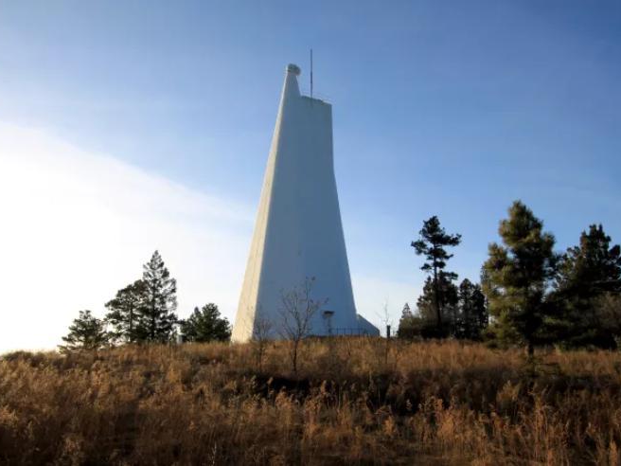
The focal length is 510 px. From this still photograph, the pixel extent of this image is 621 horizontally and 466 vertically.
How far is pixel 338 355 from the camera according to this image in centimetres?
1169

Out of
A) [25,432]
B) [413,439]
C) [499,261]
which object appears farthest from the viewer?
[499,261]

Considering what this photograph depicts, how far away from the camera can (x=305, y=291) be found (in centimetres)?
1916

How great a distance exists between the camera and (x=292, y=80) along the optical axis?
22.8 metres

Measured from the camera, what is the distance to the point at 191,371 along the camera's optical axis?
33.9 ft

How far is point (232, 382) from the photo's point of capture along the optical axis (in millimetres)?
8523

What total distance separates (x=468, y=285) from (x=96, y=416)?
203ft

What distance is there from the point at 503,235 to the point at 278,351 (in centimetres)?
912

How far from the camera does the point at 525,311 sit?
54.5 feet

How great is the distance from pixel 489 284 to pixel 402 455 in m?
12.9

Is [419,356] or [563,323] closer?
[419,356]

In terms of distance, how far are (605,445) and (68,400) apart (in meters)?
6.63

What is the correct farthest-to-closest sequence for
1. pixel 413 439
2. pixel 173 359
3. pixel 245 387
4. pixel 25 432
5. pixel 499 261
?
pixel 499 261 > pixel 173 359 > pixel 245 387 > pixel 413 439 > pixel 25 432

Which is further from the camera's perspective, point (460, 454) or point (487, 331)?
point (487, 331)

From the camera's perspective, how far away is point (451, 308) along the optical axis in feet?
153

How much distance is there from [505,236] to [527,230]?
757 millimetres

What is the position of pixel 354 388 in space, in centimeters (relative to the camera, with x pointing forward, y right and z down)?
(859, 74, 264)

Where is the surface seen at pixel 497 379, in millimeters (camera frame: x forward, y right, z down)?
(9621, 3518, 2756)

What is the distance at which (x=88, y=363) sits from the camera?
1175 cm

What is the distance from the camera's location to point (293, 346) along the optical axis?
46.3 feet

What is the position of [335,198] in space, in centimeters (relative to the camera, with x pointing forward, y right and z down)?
(2166, 106, -148)

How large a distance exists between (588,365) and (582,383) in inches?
109
